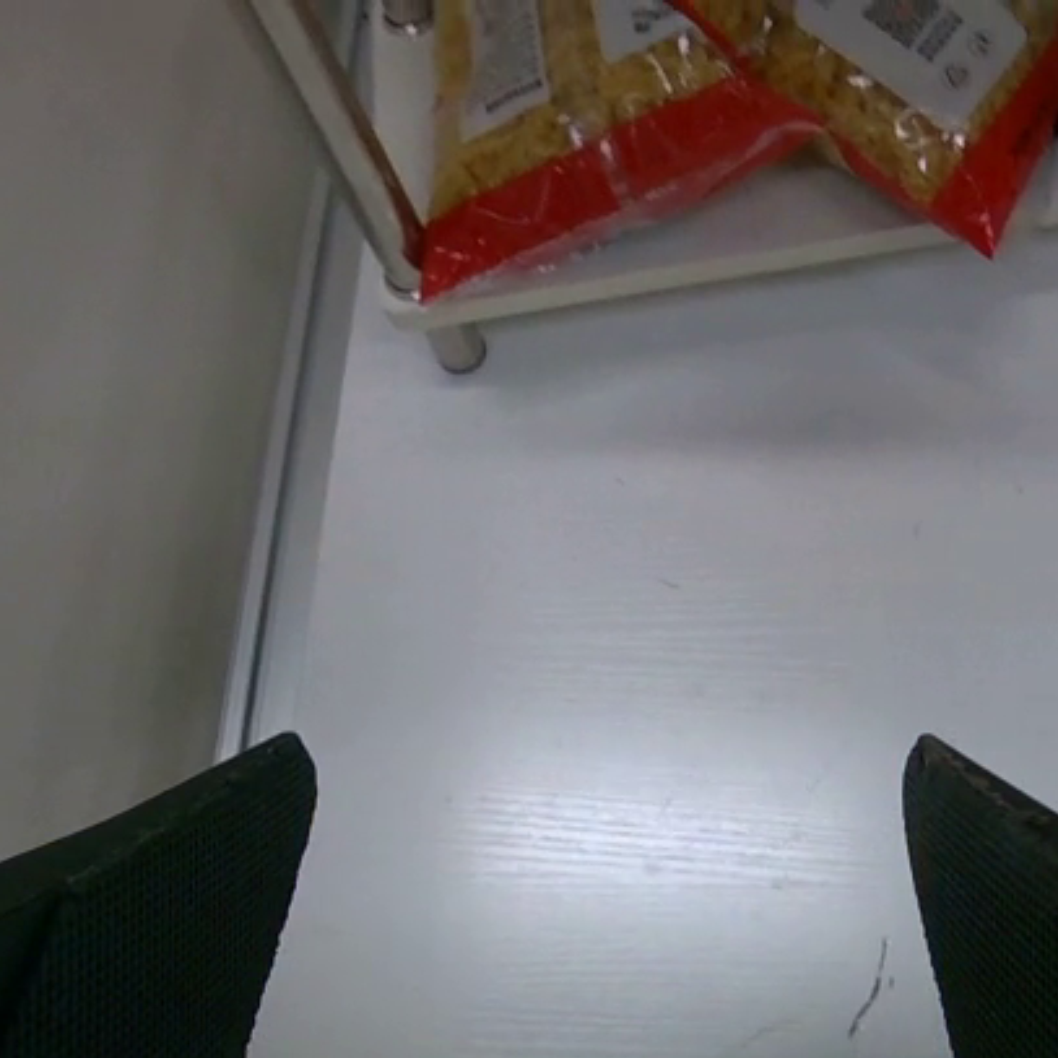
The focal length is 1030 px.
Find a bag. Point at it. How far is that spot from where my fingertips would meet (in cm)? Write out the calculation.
Where the fingertips would meet: at (600, 747), depth: about 14.9 cm
Bag: at (593, 115), depth: about 39.5 cm
Ahead = object depth - fingertip depth = 39.5 - 14.9 = 24.6 cm
Right of the fingertips: about -1.3 cm
Down from the fingertips: about -21.8 cm
Total distance = sqrt(ahead^2 + right^2 + down^2) = sqrt(24.6^2 + (-1.3)^2 + (-21.8)^2) = 32.9 cm
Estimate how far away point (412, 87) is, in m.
0.496
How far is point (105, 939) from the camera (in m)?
0.091
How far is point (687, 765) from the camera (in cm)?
45.1
